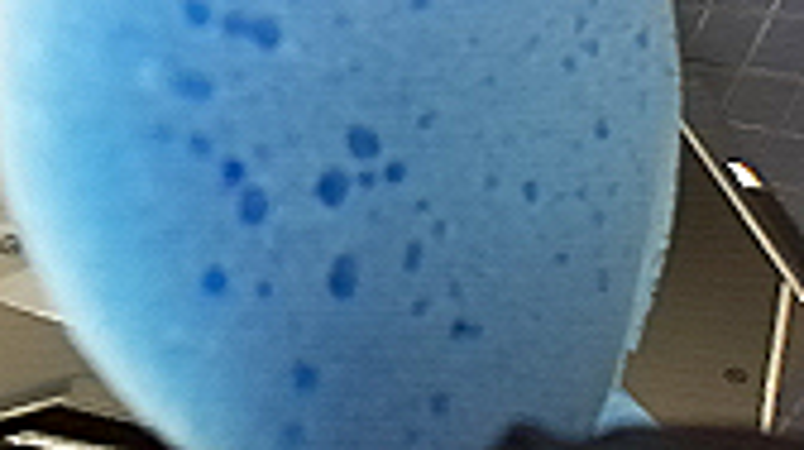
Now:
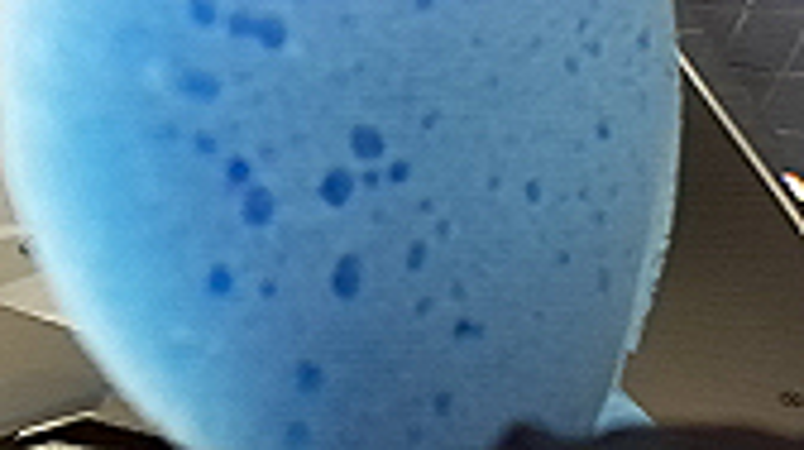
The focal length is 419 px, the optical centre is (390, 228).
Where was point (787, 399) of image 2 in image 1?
[730, 376]
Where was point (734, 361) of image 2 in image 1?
[685, 341]
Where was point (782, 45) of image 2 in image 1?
[742, 43]
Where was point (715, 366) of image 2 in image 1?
[668, 346]
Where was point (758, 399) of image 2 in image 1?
[706, 377]
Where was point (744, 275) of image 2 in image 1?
[692, 259]
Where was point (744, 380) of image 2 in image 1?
[693, 359]
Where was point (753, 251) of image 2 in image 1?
[700, 237]
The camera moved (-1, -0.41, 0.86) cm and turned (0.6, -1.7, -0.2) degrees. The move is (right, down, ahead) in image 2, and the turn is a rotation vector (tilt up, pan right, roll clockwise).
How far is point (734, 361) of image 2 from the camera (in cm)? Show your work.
Same point in image 1: (685, 341)
Lens distortion: small
Corrected for the turn = (685, 341) rotated by (-0.6, 1.7, 0.2) degrees = (704, 349)
Parallax in x = 704 - 734 = -30 px
Pixels from centre = 704 - 390 = 314 px
Depth = (focal length · move right - pixels from centre · move ahead) / parallax = (419 · (-1) - 314 · 0.86) / (-30) = (-419 - 270.04) / (-30) = -689.04 / (-30) = 23.0 cm
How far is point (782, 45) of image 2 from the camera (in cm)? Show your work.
Same point in image 1: (742, 43)
Lens distortion: small
Corrected for the turn = (742, 43) rotated by (-0.6, 1.7, 0.2) degrees = (763, 45)
Parallax in x = 763 - 782 = -19 px
Pixels from centre = 763 - 390 = 373 px
Depth = (focal length · move right - pixels from centre · move ahead) / parallax = (419 · (-1) - 373 · 0.86) / (-19) = (-419 - 320.78) / (-19) = -739.78 / (-19) = 38.9 cm
